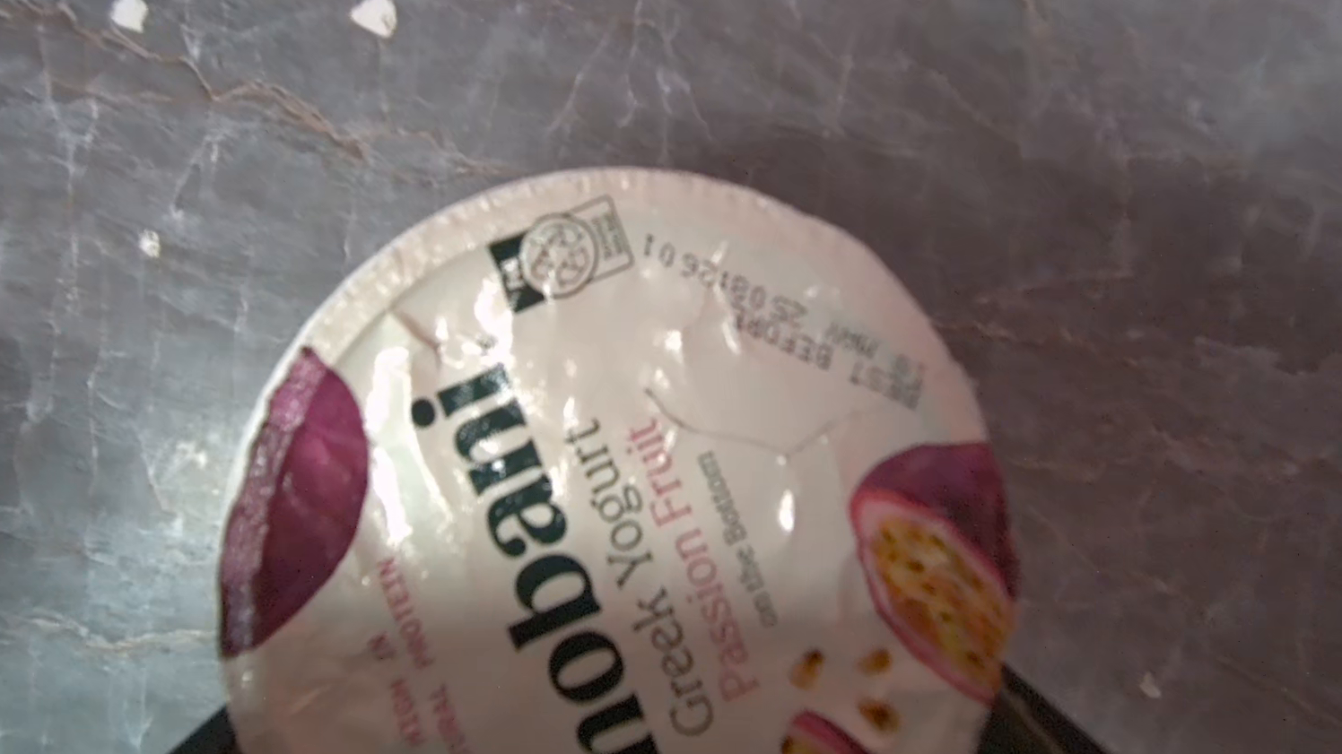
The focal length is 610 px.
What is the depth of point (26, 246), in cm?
12.1
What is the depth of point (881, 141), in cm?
13.1
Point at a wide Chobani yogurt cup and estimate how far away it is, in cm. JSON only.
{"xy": [614, 494], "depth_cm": 6.8}
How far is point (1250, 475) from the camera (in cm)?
13.8
